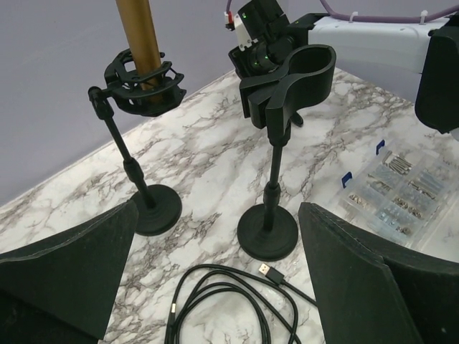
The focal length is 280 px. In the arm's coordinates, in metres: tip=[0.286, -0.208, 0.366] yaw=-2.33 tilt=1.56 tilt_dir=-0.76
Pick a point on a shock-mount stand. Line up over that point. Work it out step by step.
Shock-mount stand: pixel (150, 94)
Going straight down, the gripper lands at: (241, 334)
Offset right in the image ≈ -0.089 m
Offset up in the image ≈ 0.195 m
Image right, in the arm's axes = (cos(yaw), sin(yaw)) = (cos(-2.33), sin(-2.33)) = (-0.688, -0.725)
Image up, in the arm's axes = (-sin(yaw), cos(yaw)) = (0.725, -0.688)
Move = offset right · image right + offset up · image up = -0.089 · (-0.688, -0.725) + 0.195 · (0.725, -0.688) = (0.203, -0.070) m
Target = tip + move = (0.286, -0.208) + (0.203, -0.070) = (0.489, -0.278) m
Length of the move = √(0.203² + (-0.070)²) = 0.215 m
Lined up before moving (within 0.02 m)? 0.215 ≥ 0.02, so no
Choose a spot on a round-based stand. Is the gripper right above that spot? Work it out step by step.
Round-based stand: pixel (158, 218)
Going straight down, the gripper lands at: (241, 334)
Offset right in the image ≈ -0.149 m
Offset up in the image ≈ 0.191 m
Image right, in the arm's axes = (cos(yaw), sin(yaw)) = (cos(-2.33), sin(-2.33)) = (-0.688, -0.725)
Image up, in the arm's axes = (-sin(yaw), cos(yaw)) = (0.725, -0.688)
Move = offset right · image right + offset up · image up = -0.149 · (-0.688, -0.725) + 0.191 · (0.725, -0.688) = (0.241, -0.023) m
Target = tip + move = (0.286, -0.208) + (0.241, -0.023) = (0.527, -0.231) m
Length of the move = √(0.241² + (-0.023)²) = 0.242 m
Lined up (within 0.02 m)? 0.242 ≥ 0.02, so no
